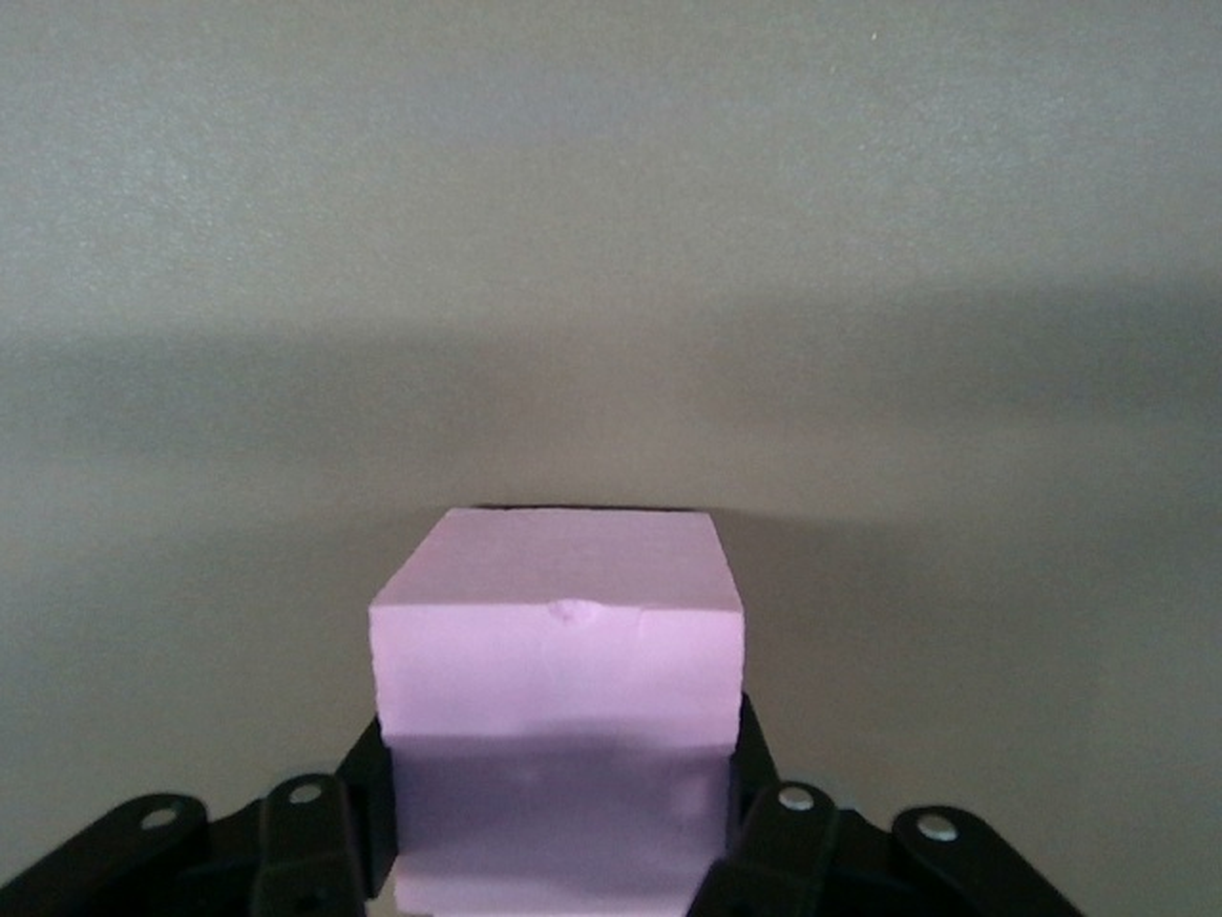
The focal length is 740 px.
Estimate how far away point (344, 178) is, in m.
0.163
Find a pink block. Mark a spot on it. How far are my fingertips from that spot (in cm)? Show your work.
Where the fingertips would meet: at (570, 746), depth ≈ 16.4 cm
Pink block: at (558, 648), depth ≈ 11.8 cm
Ahead = object depth - fingertip depth = 11.8 - 16.4 = -4.6 cm
Right of the fingertips ≈ 0.1 cm
Down from the fingertips ≈ -3.3 cm
Total distance = sqrt(ahead^2 + right^2 + down^2) = sqrt((-4.6)^2 + 0.1^2 + (-3.3)^2) = 5.7 cm
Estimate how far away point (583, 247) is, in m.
0.167
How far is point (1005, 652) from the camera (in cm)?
19.0
